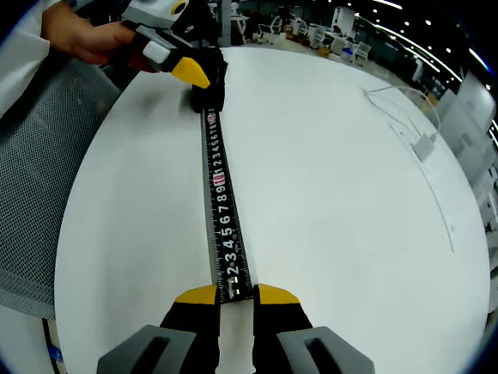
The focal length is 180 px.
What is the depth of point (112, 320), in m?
0.101
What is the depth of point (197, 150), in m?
0.193
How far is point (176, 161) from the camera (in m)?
0.185
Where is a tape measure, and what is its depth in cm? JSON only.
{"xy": [228, 255], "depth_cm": 12.8}
